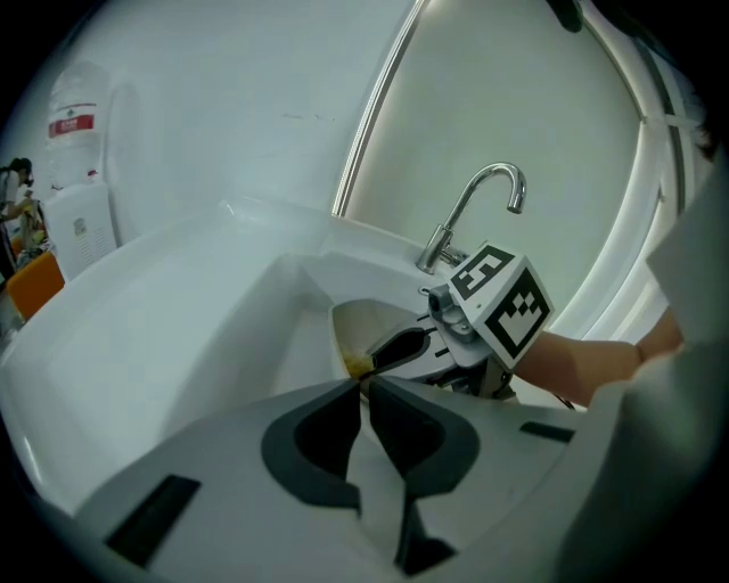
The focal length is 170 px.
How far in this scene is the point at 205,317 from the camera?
0.128 meters

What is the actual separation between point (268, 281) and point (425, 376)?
0.222 meters

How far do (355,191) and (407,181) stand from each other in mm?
156

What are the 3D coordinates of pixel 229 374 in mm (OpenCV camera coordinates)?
(-125, 77, 127)

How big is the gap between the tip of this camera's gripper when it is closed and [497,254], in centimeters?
13.5

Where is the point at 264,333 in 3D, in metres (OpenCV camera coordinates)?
(-0.127, 0.053, 0.200)

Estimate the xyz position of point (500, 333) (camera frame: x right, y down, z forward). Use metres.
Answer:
(0.094, 0.029, 0.099)

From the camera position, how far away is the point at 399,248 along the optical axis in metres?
0.385

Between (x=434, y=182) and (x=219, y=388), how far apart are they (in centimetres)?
63.7

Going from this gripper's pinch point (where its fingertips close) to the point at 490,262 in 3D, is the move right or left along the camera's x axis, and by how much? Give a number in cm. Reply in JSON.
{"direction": "right", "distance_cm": 9.8}

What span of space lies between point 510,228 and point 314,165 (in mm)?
701

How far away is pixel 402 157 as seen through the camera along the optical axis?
1.368 ft

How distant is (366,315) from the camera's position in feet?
1.042

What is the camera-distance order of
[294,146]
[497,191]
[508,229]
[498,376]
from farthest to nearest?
[508,229] > [497,191] > [294,146] > [498,376]

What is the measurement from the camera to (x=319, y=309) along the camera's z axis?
1.090 feet

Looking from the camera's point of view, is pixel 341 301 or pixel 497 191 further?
pixel 497 191

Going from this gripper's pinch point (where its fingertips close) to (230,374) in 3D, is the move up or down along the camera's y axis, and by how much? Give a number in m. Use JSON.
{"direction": "down", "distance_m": 0.024}

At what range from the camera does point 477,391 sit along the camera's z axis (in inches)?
4.70

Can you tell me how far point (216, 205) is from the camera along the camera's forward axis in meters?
0.300

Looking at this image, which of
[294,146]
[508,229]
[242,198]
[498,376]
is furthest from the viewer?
[508,229]

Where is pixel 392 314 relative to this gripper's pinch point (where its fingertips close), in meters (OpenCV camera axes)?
(0.051, -0.005, 0.242)

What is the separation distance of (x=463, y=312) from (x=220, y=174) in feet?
1.795

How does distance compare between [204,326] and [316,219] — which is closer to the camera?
[204,326]

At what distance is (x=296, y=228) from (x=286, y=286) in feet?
0.469

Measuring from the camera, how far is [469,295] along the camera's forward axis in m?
0.121

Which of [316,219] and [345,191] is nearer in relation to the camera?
[316,219]

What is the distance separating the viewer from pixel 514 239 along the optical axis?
54.5 centimetres
